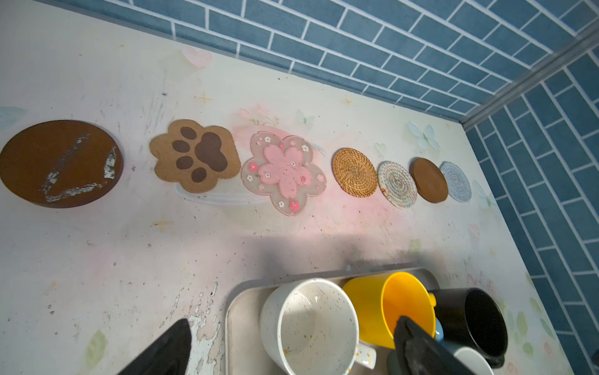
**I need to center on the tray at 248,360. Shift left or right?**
From the hand's current position, the tray at 248,360 is to the left.

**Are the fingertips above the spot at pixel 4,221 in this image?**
No.

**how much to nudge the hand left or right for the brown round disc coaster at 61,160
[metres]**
The left/right displacement of the brown round disc coaster at 61,160 relative to the tool tip is 0.280 metres to the left.

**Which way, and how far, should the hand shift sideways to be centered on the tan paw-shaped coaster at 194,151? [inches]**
The off-center distance of the tan paw-shaped coaster at 194,151 from the gripper centerline is 5.9 inches to the left.

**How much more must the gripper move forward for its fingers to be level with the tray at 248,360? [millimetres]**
For the fingertips to be even with the tray at 248,360, the arm must advance 82 millimetres.

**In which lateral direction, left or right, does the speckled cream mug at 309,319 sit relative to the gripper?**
Relative to the end effector, the speckled cream mug at 309,319 falls on the right.

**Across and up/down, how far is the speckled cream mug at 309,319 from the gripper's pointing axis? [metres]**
The sideways and vertical offset from the gripper's axis to the speckled cream mug at 309,319 is 0.021 metres to the right and 0.181 metres down.

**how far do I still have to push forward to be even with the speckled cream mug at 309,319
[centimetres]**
The approach depth from the fingertips to the speckled cream mug at 309,319 is about 12.5 centimetres.

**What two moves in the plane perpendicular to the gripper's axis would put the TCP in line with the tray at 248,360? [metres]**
Aligning the claw with the tray at 248,360 in the gripper frame takes 0.054 metres to the left and 0.189 metres down.

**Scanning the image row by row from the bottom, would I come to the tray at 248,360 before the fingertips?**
Yes.

